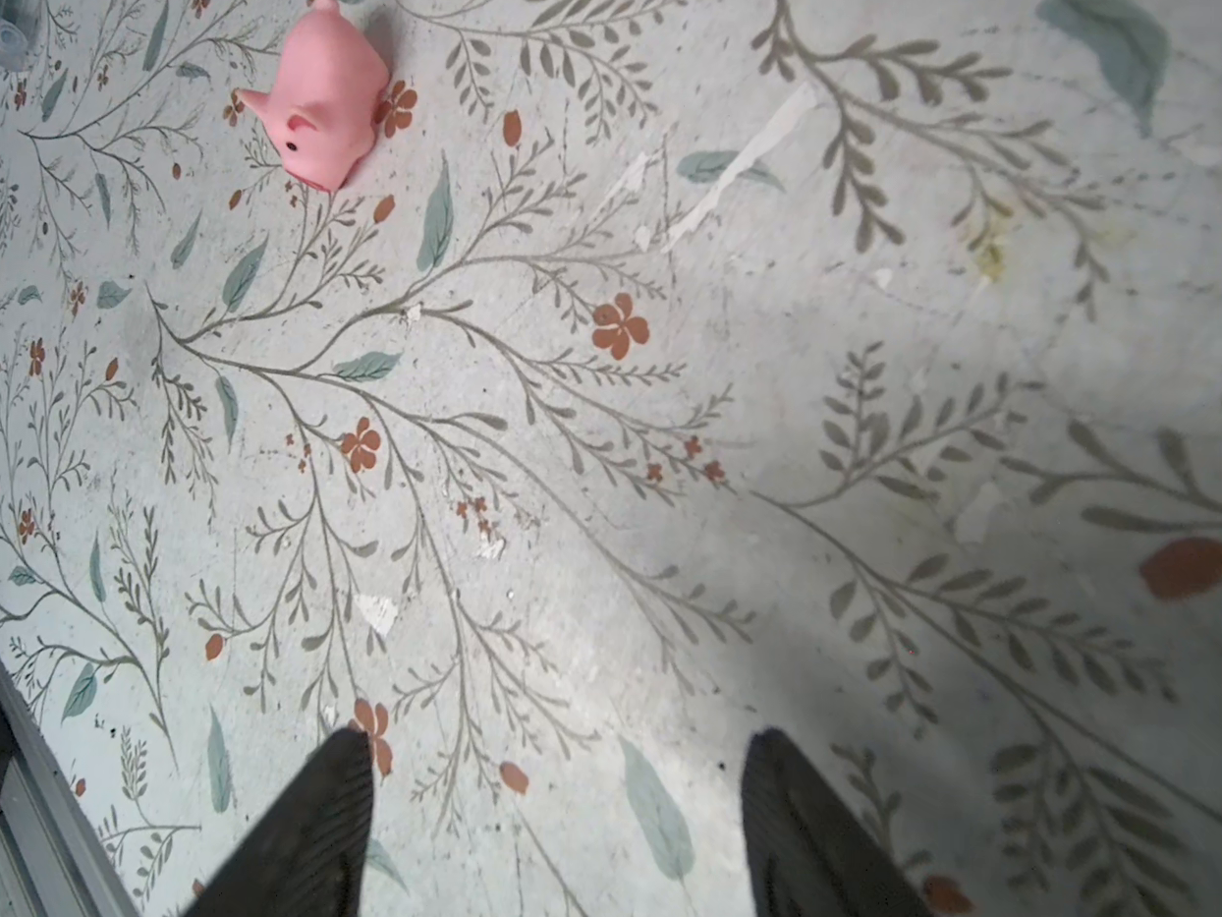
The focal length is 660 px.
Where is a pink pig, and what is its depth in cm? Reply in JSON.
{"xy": [333, 76], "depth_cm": 18.7}
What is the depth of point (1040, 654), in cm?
10.3
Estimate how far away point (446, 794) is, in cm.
16.3
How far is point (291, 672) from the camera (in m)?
0.199
